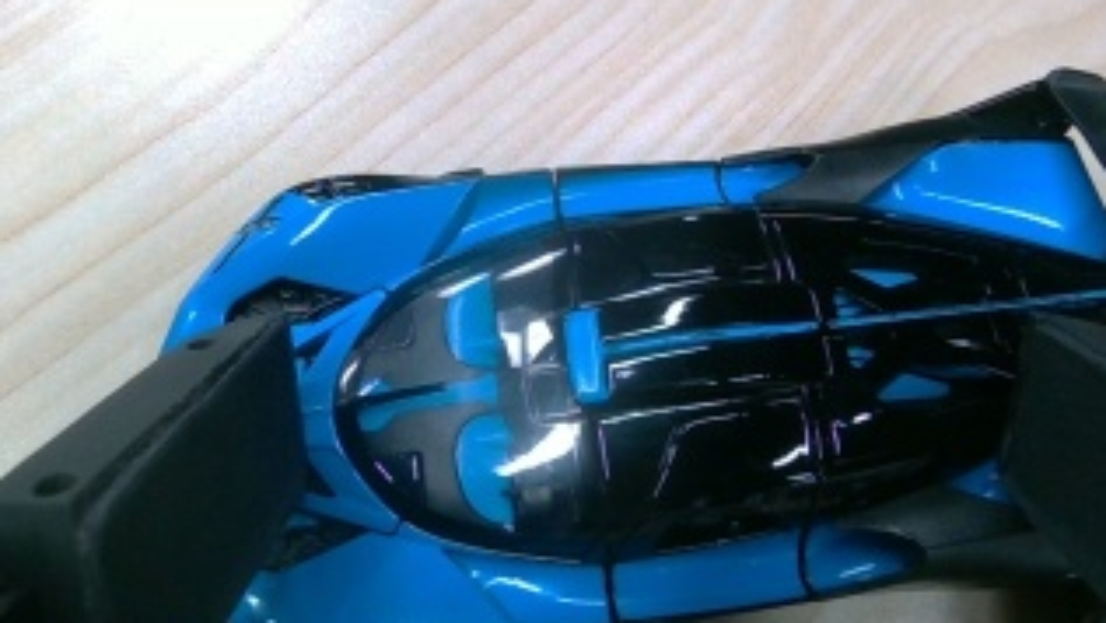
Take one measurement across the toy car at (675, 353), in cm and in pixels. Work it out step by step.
Real size ≈ 6.1 cm
Edges: (648, 165), (713, 615)
Size in the image = sqrt((713 - 648)^2 + (615 - 165)^2) = 455 px
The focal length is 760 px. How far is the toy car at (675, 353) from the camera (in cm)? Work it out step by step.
Distance = focal length * real size / size in the image = 760 * 6.1 / 455 = 10.2 cm
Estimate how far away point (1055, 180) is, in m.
0.108
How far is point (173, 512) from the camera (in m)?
0.064
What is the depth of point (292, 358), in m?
0.085
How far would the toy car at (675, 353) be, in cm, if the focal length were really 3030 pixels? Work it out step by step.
Distance = focal length * real size / size in the image = 3030 * 6.1 / 455 = 40.6 cm
